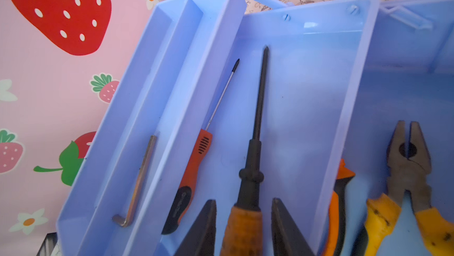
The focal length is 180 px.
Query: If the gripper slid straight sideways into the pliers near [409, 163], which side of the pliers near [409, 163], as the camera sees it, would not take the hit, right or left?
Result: right
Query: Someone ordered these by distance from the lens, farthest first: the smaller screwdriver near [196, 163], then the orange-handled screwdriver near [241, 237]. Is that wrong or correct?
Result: correct
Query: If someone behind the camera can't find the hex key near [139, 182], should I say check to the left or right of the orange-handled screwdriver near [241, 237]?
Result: left
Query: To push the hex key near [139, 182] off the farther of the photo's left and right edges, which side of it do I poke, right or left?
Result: left
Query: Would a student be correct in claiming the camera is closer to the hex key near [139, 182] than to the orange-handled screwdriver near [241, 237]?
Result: no
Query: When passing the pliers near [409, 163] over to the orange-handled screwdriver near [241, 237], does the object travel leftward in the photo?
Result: yes
